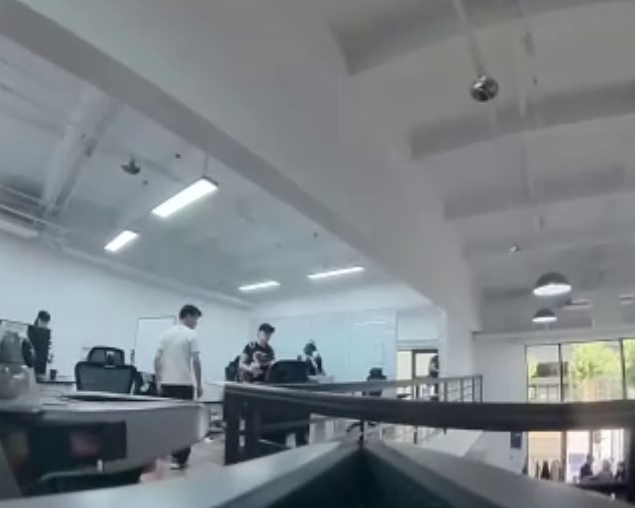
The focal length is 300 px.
I'd like the distance from the camera to the spot at x=374, y=304.
~5.71 metres
How far apart are the spot at x=537, y=382 and the spot at x=481, y=111 in real space, point to point?
~4.95 metres
For this image, determine the depth of the spot at x=222, y=213.
~5.30 metres
Which of these is closer to the viewer: the spot at x=537, y=382 or the spot at x=481, y=111?
The spot at x=481, y=111
What is the depth value of the spot at x=89, y=165?
~3.94 metres
nearer the camera? the spot at x=167, y=155 or the spot at x=288, y=286
The spot at x=167, y=155
